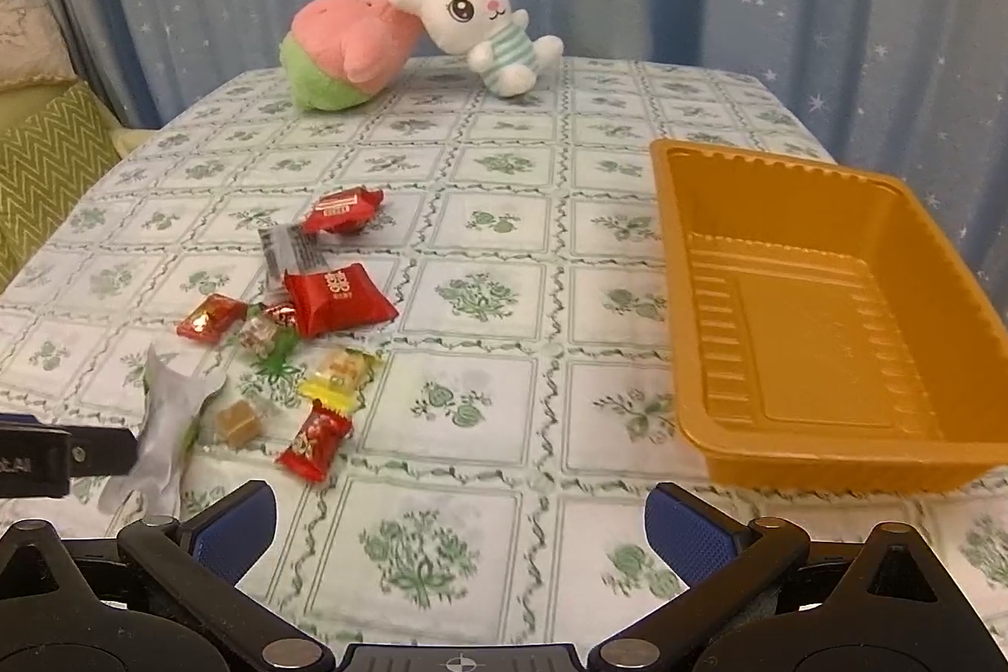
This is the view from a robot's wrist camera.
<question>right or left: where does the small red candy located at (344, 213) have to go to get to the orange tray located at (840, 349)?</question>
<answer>Right.</answer>
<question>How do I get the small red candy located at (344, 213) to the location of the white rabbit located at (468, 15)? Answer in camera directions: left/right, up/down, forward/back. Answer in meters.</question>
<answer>Right 0.091 m, up 0.260 m and forward 0.146 m.</answer>
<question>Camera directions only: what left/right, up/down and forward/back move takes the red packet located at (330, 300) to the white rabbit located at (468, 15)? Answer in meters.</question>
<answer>Right 0.084 m, up 0.328 m and forward 0.214 m.</answer>
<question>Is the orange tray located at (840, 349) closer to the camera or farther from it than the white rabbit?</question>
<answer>Closer.</answer>
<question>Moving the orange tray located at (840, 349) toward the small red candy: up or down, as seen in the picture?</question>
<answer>Up.</answer>
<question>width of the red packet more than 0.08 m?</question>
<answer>No.</answer>
